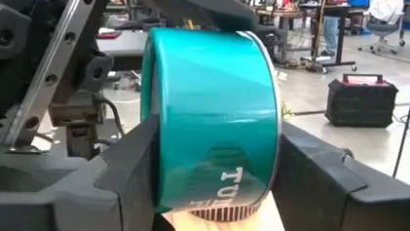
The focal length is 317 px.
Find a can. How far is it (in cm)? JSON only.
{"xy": [211, 129], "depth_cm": 8.6}
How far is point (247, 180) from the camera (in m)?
0.091
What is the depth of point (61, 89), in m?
0.149
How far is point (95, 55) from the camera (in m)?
0.157
